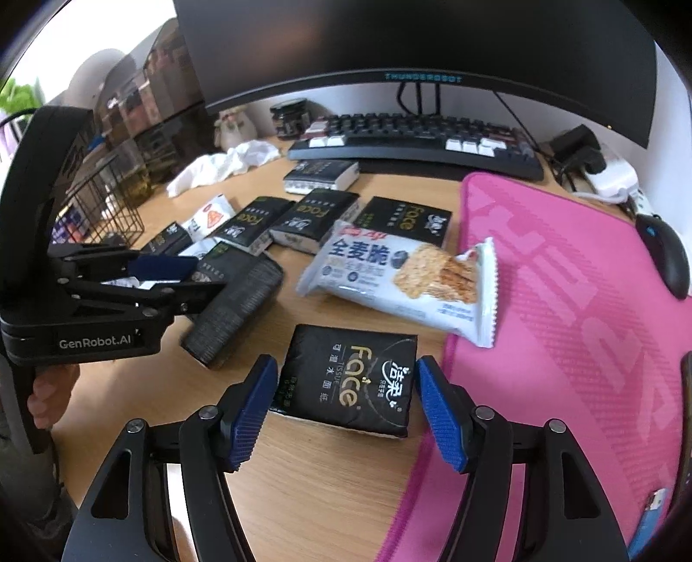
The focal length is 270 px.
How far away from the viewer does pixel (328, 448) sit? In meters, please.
0.109 m
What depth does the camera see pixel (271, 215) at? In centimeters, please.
20.0 cm
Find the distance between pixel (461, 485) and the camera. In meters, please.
0.086 m
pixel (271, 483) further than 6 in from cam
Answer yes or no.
no
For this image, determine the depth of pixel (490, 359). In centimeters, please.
12.1 cm
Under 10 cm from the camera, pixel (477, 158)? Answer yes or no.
no
